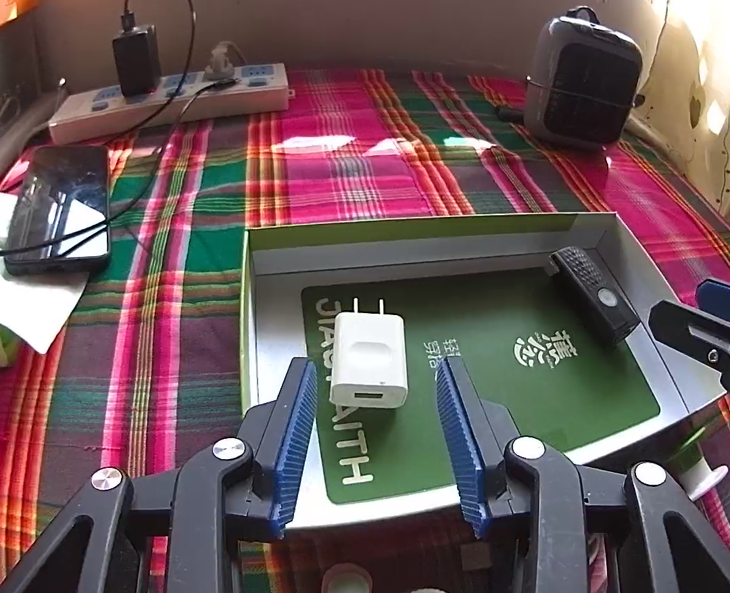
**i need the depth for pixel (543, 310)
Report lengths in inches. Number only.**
9.1

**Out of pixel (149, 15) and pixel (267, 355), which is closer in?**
pixel (267, 355)

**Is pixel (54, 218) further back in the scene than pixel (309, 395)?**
Yes.

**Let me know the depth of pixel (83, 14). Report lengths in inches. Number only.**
13.9

